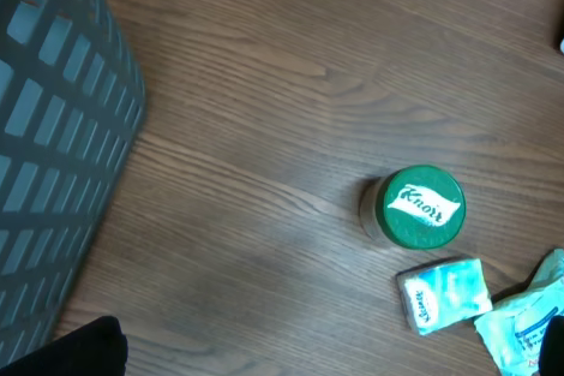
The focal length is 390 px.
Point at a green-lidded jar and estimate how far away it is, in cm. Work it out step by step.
Pixel: (413, 202)
Edges: (413, 166), (413, 249)
Size in pixels = 249 - 166 = 83 px
True size ≈ 6.3 cm
Depth = focal length * true size / size in pixels = 390 * 6.3 / 83 = 29.6 cm
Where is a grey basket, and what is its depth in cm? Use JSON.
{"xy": [37, 85], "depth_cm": 17.9}
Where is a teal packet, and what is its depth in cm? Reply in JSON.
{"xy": [559, 296], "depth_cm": 36.0}
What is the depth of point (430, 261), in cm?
38.0
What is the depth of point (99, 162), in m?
0.275
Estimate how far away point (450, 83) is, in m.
0.396
